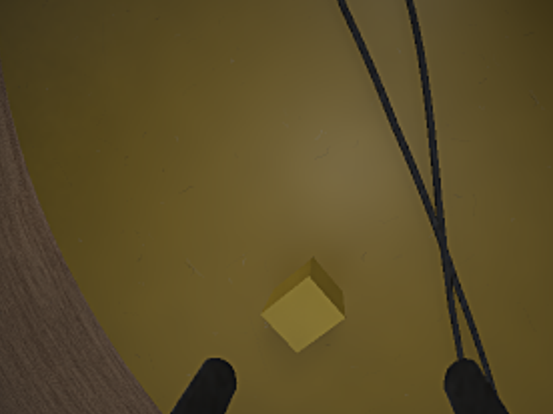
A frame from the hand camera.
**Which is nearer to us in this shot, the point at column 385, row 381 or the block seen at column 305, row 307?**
The block seen at column 305, row 307.

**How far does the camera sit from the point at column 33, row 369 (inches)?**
49.0 inches.

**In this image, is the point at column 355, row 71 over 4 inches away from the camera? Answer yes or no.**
Yes.

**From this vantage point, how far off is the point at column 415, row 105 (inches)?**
5.9 inches.

